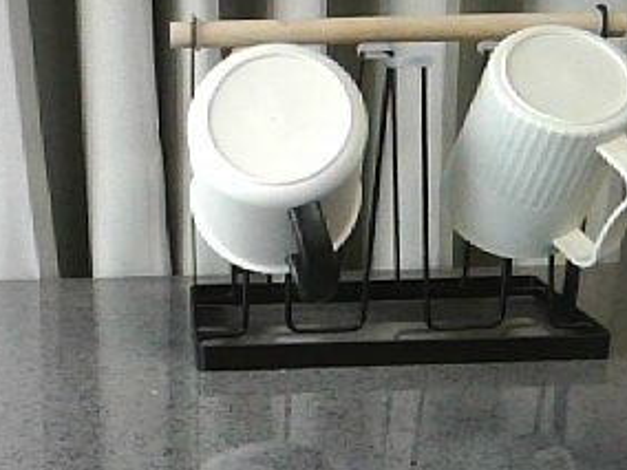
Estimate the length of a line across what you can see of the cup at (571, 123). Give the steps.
Actual size ≈ 11.5 cm
Edge pixels: (517, 256), (604, 42)
Apparent size = √((604 - 517)² + (256 - 42)²) = 231 px
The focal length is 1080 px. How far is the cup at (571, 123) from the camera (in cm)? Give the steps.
Depth = focal length · actual size / apparent size = 1080 · 11.5 / 231 = 53.8 cm
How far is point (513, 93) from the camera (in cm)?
52.4
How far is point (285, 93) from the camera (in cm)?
51.7
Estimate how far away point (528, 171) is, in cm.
54.0
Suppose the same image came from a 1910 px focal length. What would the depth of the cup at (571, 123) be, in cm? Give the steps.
Depth = focal length · actual size / apparent size = 1910 · 11.5 / 231 = 95.1 cm
